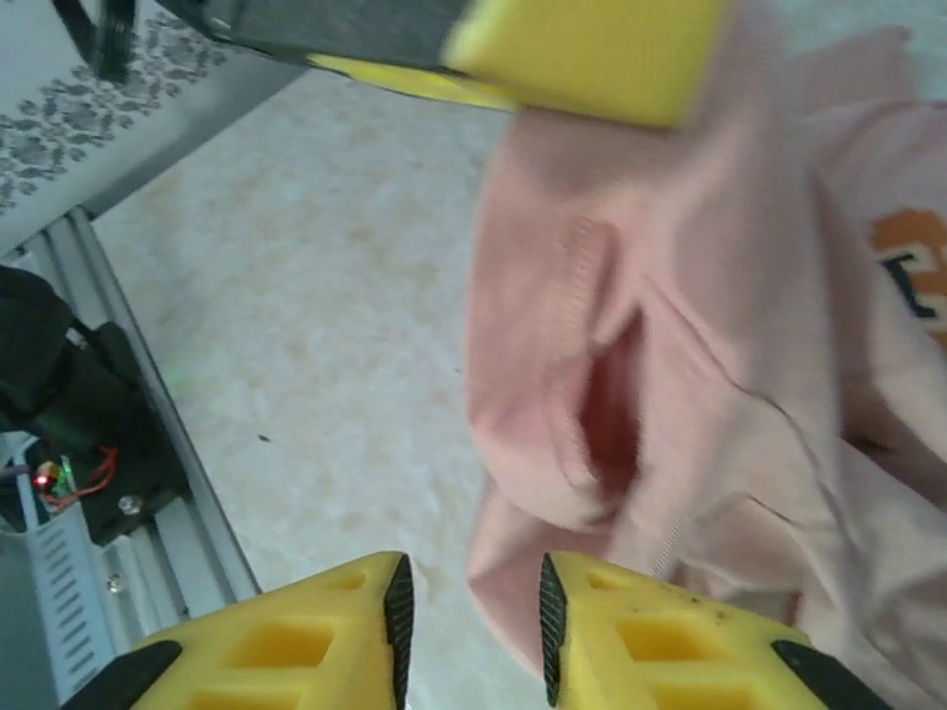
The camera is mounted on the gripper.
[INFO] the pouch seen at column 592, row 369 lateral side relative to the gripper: Right.
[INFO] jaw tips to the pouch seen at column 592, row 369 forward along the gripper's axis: 5.1 centimeters.
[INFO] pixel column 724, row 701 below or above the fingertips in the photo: Below.
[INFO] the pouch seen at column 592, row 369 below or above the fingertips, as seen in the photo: Above.
